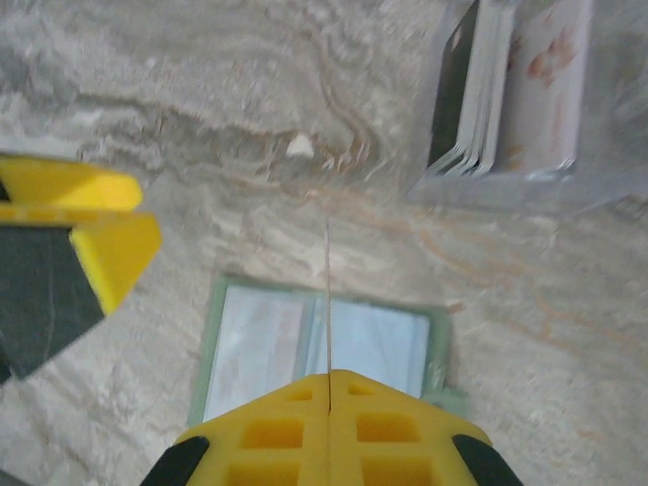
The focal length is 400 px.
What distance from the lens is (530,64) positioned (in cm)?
19.6

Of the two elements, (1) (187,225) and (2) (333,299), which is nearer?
(2) (333,299)

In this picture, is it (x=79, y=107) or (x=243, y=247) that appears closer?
(x=243, y=247)

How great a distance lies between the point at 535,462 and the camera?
20.2cm

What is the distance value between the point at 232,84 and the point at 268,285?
0.543ft

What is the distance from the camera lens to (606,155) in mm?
216

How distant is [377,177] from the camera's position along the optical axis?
0.852 feet

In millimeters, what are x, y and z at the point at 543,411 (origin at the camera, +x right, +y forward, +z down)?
(114, 205, 88)

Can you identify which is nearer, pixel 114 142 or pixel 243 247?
pixel 243 247

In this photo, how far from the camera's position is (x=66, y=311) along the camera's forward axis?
136 mm

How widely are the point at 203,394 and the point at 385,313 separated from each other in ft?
0.46

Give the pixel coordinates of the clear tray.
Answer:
(527, 172)

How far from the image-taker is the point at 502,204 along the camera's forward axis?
0.23 metres

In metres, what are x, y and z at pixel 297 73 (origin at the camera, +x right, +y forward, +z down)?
(-0.021, 0.296, -0.128)

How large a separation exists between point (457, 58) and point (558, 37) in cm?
4.8

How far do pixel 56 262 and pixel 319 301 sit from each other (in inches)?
6.16

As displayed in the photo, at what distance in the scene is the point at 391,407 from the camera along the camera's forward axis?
2.87 inches

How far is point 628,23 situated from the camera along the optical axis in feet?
0.74
